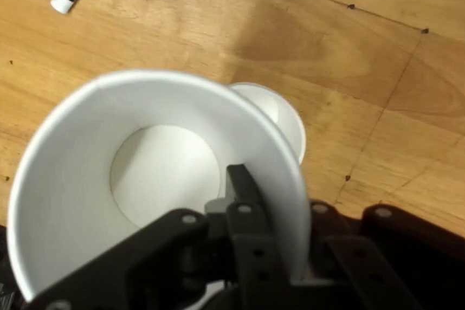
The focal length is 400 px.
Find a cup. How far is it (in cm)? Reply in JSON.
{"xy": [133, 148], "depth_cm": 21.4}
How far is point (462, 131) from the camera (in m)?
0.377
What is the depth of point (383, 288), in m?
0.085
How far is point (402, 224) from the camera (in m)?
0.117
